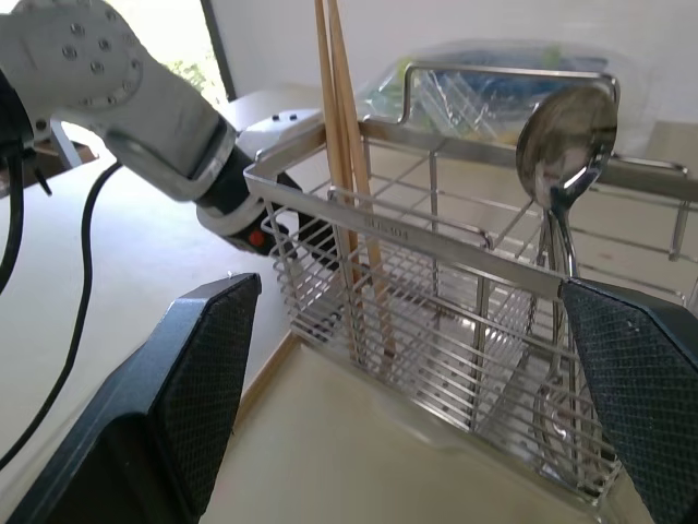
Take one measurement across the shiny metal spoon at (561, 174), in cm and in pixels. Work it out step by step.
Real size: about 3.4 cm
Edges: (517, 162), (591, 183)
Size in pixels = sqrt((591 - 517)^2 + (183 - 162)^2) = 77 px
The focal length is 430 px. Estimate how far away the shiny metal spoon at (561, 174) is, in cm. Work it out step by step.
Depth = focal length * real size / size in pixels = 430 * 3.4 / 77 = 19.0 cm
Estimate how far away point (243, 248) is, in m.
0.344
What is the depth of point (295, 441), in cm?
26.9
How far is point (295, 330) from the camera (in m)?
0.330
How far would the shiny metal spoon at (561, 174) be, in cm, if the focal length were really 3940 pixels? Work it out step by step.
Depth = focal length * real size / size in pixels = 3940 * 3.4 / 77 = 174.0 cm
